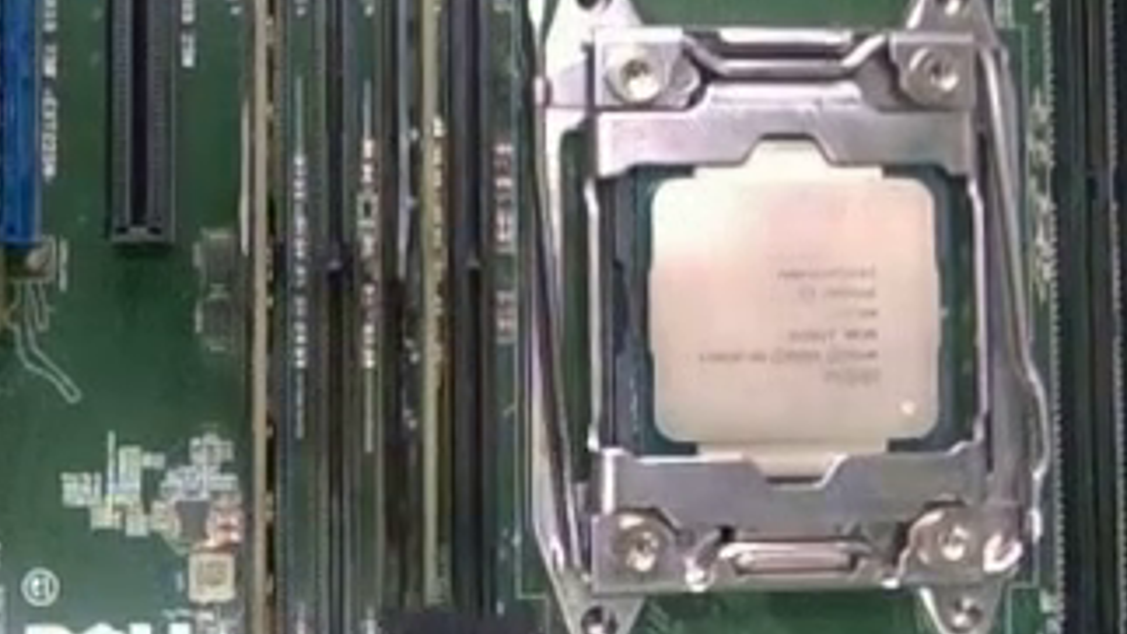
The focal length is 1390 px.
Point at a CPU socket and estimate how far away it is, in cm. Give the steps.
Location: (778, 299)
Opposite edges: (525, 308), (1028, 289)
Size in pixels = sqrt((1028 - 525)^2 + (308 - 289)^2) = 503 px
Real size ≈ 7.6 cm
Distance from the camera = focal length * real size / size in pixels = 1390 * 7.6 / 503 = 21.0 cm
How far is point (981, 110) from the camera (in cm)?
21.1
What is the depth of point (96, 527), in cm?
20.4
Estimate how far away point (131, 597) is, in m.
0.204
